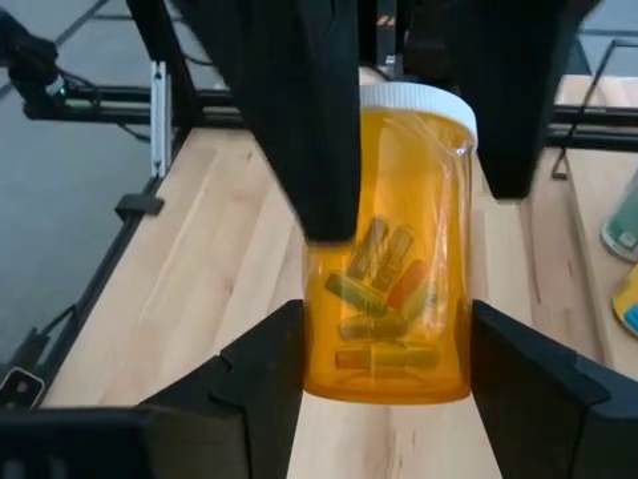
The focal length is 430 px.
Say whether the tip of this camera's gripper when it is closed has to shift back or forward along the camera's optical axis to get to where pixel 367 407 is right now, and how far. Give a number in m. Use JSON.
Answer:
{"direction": "forward", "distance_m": 0.285}

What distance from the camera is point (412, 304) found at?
3.45 inches

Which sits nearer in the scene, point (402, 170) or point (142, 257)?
point (402, 170)

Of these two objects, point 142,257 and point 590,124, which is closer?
point 142,257

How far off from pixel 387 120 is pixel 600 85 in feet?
2.437

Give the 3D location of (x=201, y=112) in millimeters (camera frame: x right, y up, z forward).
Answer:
(-178, 194, 675)

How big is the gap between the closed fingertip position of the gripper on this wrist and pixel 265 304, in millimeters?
376

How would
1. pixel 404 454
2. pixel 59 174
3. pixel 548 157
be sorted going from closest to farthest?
pixel 404 454
pixel 548 157
pixel 59 174

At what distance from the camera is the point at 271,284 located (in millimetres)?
488

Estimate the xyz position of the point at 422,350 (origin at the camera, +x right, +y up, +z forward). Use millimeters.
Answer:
(21, -23, 86)

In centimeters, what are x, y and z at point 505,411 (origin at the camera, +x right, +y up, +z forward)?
(3.6, -3.3, 7.9)

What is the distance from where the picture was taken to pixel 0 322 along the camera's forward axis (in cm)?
149.1

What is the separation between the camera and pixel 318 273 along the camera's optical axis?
94 mm

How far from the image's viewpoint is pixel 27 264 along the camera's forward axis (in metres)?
1.650

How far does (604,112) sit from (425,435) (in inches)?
20.48

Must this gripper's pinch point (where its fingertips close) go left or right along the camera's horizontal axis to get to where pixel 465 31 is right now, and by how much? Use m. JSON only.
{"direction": "right", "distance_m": 0.030}

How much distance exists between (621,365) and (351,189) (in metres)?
0.383

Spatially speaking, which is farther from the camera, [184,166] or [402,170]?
[184,166]

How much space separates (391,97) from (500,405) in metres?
0.068

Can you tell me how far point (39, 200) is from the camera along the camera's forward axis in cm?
186.5

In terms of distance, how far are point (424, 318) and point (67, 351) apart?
1.571 feet

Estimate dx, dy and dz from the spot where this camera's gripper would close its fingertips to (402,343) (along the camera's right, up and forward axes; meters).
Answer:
(-0.001, -0.002, -0.021)

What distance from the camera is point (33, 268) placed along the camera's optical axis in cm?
163.2

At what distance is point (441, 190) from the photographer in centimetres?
9.2

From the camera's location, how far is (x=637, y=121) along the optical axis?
1.912 ft

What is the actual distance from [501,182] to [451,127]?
5.1 centimetres

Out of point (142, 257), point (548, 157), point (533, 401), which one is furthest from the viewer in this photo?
point (548, 157)
